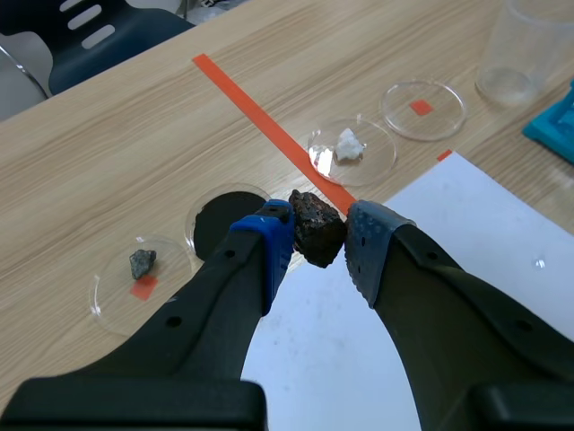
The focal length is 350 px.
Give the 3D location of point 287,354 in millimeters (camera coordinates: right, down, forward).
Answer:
(-2, 102, 272)

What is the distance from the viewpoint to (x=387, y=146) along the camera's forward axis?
0.366 metres

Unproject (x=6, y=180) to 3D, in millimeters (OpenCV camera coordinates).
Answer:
(-311, -46, 383)

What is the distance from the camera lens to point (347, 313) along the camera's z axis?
285 mm

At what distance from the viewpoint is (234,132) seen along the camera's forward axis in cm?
39.2

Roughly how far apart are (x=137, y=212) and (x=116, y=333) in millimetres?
118

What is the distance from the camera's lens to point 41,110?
43.5 centimetres

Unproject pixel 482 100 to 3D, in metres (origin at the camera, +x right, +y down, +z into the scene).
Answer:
(0.214, -0.136, 0.389)

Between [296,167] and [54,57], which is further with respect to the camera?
[54,57]

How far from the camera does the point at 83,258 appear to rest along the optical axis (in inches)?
12.89

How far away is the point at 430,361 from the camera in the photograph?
97 mm

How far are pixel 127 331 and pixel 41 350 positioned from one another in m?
0.072

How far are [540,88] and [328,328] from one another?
1.122ft

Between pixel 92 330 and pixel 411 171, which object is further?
pixel 411 171

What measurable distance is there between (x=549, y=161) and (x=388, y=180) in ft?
0.523

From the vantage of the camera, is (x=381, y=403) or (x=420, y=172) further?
(x=420, y=172)

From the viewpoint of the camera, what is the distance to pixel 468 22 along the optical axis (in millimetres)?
456

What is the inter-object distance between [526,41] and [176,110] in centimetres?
36.7

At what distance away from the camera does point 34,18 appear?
0.902 metres

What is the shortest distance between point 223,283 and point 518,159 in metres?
0.362

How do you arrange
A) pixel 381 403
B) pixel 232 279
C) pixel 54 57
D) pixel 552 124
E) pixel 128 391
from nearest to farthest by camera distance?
pixel 128 391
pixel 232 279
pixel 381 403
pixel 552 124
pixel 54 57

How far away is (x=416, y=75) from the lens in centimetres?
41.5

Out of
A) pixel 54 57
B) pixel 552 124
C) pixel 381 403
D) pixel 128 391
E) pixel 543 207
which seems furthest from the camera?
pixel 54 57
